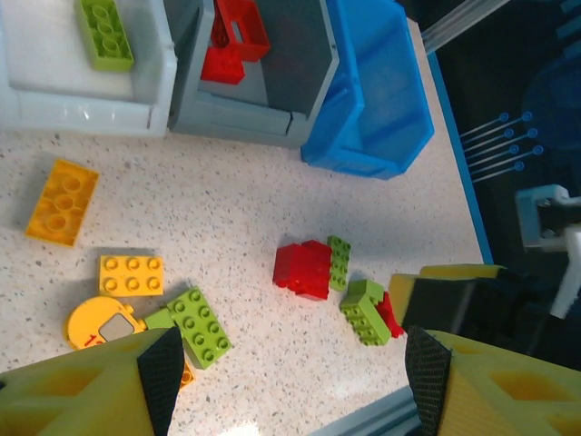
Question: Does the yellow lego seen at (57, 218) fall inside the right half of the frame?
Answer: no

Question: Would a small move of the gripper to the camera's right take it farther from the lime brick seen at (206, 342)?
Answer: yes

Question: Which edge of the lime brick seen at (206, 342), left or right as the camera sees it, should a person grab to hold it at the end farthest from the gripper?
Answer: left

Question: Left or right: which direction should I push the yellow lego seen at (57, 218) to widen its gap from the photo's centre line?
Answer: left

